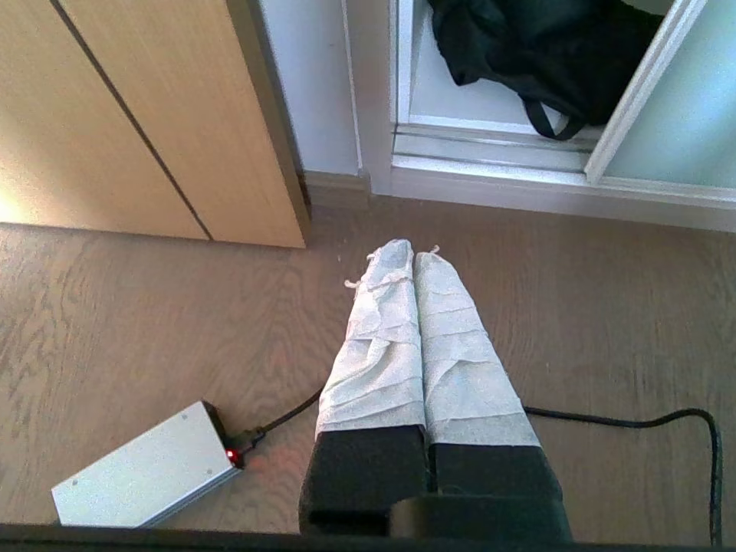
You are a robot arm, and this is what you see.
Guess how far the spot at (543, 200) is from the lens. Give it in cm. 81.0 centimeters
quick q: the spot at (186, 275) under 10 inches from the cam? nope
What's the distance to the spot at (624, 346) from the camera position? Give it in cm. 72.9 centimeters
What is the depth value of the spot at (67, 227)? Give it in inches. 32.4 inches
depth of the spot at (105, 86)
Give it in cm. 51.0 centimeters
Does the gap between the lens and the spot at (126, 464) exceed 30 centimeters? yep
